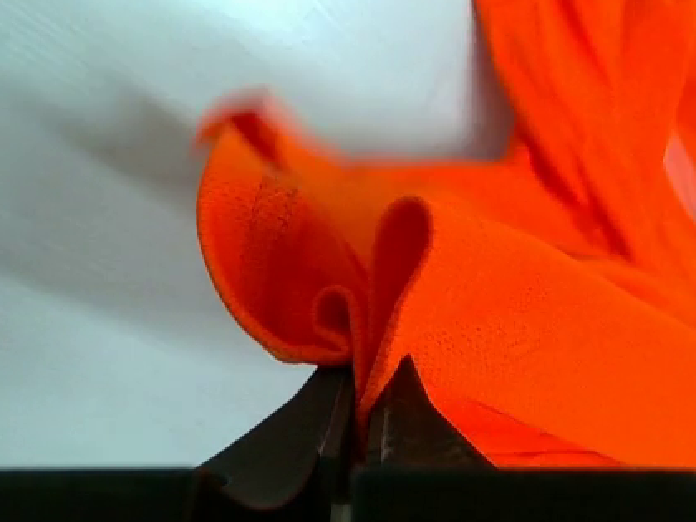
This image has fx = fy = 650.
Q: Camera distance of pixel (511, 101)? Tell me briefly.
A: Estimated at 42.0 centimeters.
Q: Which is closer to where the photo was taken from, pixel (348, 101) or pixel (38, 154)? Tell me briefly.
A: Pretty sure it's pixel (38, 154).
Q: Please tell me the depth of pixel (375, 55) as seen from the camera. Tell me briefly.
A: Estimated at 36.8 centimeters.
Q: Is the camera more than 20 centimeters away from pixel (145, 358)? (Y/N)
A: Y.
